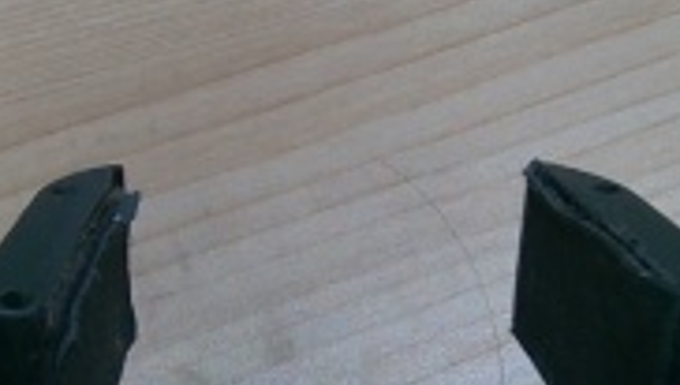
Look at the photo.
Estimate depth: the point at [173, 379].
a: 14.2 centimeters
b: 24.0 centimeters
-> a
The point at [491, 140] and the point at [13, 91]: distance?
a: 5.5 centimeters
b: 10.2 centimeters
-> b
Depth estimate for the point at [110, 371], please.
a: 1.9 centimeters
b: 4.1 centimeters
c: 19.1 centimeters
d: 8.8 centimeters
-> d
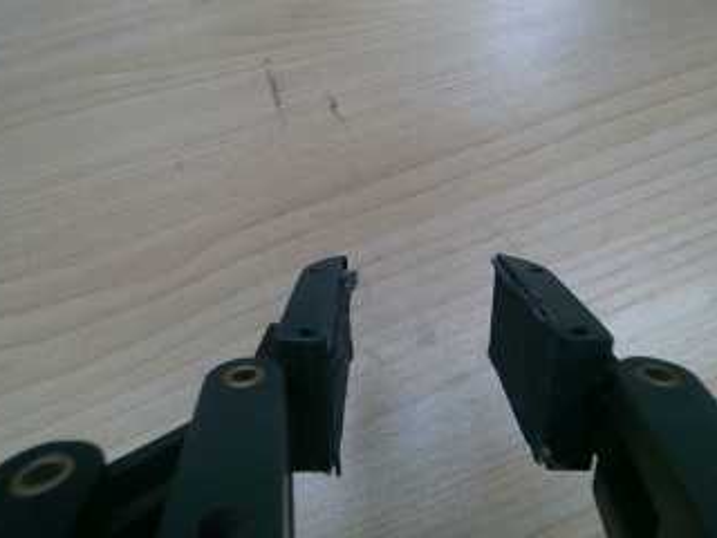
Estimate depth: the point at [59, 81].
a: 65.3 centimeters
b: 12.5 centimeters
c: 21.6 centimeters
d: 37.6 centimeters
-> c
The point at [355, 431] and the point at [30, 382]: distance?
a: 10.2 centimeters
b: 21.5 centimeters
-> a
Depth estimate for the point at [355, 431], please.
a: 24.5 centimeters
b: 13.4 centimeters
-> b
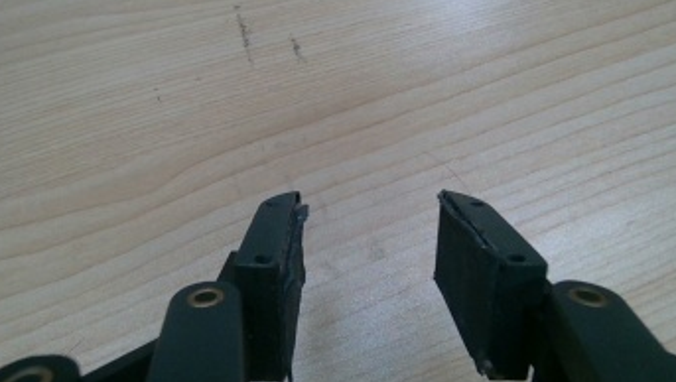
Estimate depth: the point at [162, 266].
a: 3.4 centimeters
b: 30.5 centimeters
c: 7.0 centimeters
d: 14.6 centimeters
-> d
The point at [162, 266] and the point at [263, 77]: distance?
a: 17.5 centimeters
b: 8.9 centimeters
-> b
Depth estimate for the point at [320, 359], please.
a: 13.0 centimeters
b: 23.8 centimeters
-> a
